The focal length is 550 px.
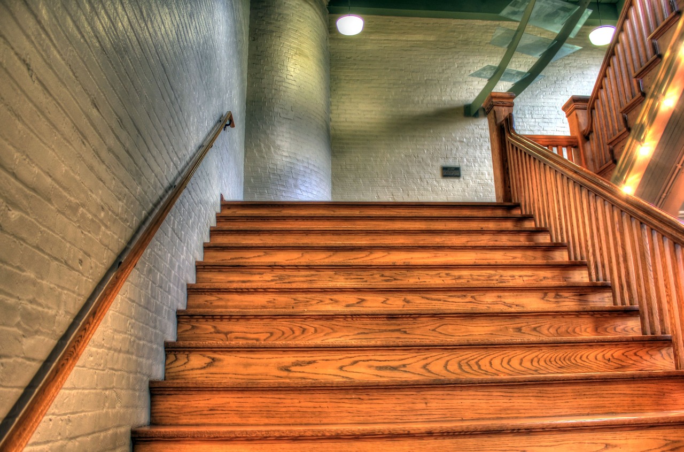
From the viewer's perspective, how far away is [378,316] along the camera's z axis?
223 cm

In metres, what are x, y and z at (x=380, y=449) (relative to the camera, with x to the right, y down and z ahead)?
(0.11, 0.66, 1.63)

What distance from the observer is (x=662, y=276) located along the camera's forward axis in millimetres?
2072

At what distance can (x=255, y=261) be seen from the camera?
2668 mm

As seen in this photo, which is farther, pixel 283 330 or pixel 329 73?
pixel 329 73

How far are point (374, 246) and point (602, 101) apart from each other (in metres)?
2.16

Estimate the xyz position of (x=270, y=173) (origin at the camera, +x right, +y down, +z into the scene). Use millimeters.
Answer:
(-673, -499, 5191)

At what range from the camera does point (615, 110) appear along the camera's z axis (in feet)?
11.9

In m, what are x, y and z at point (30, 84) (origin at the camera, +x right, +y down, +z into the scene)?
(-0.60, -0.27, 1.06)

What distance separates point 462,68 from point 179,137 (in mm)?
5197

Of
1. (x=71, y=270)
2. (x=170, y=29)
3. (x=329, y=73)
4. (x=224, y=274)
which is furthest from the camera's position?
(x=329, y=73)

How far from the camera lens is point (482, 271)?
8.79ft

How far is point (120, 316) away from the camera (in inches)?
61.1

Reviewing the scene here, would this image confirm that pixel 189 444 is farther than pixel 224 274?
No

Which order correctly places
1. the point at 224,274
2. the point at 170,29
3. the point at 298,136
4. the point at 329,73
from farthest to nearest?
the point at 329,73 → the point at 298,136 → the point at 224,274 → the point at 170,29

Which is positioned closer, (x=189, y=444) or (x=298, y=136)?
(x=189, y=444)

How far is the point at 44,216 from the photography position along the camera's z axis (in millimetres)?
1125

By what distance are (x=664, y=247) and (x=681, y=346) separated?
0.36 meters

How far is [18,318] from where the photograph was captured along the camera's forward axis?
3.39ft

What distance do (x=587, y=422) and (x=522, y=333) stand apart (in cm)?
59

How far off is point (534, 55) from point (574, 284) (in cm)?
465

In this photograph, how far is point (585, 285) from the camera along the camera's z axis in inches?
98.4

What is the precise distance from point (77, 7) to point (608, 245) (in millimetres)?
2262
